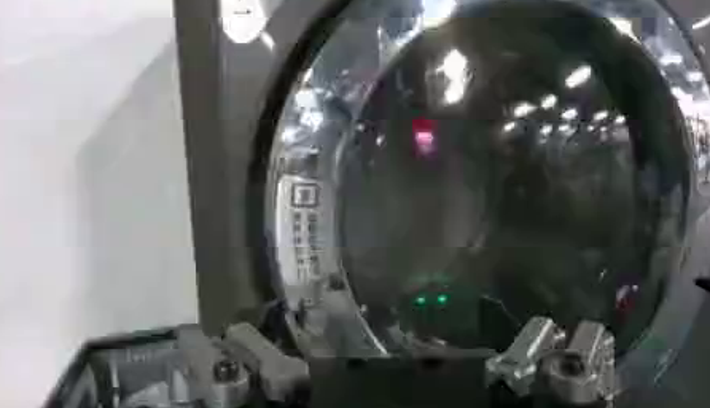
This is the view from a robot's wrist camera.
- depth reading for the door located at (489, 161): 0.594 m.
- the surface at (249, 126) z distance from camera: 0.518 m.
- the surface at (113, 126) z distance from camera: 1.242 m.
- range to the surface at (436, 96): 0.574 m.
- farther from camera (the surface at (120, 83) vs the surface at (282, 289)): The surface at (120, 83).
